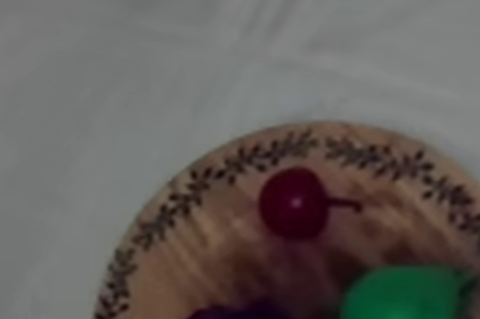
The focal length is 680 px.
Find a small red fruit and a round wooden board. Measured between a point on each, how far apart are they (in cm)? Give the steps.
Small red fruit: at (295, 197), depth ≈ 43.2 cm
Round wooden board: at (200, 256), depth ≈ 47.5 cm
Offset across the image ≈ 7.8 cm
Depth offset = 47.5 - 43.2 = 4.3 cm
Distance = √(offset across the image² + depth offset²) = √(7.8² + 4.3²) = 8.9 cm
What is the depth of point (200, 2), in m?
0.555
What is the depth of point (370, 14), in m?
0.511
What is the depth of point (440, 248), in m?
0.433
